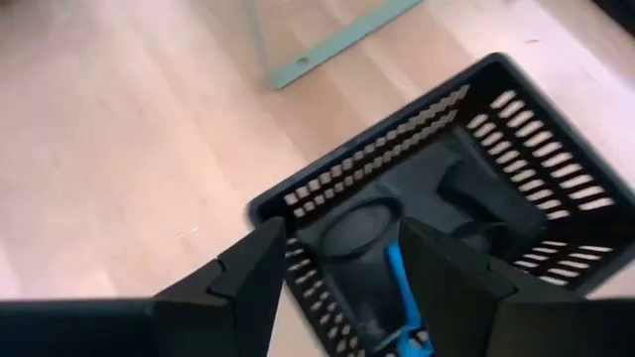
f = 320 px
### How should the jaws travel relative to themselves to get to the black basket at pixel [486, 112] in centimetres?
8.9 centimetres to the right, then 2.5 centimetres up, then 9.4 centimetres forward

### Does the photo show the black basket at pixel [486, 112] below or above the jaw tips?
above

